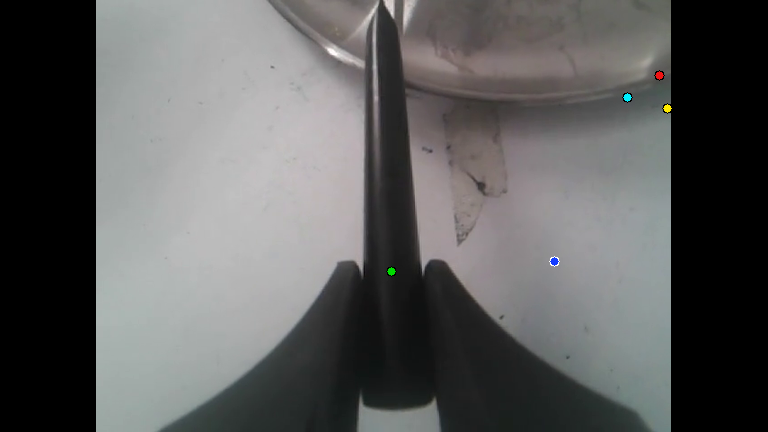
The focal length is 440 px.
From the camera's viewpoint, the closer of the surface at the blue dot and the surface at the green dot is the surface at the green dot.
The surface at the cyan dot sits 155 mm from the camera.
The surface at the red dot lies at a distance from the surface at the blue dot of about 69 mm.
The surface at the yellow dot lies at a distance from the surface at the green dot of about 113 mm.
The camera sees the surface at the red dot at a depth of 146 mm.
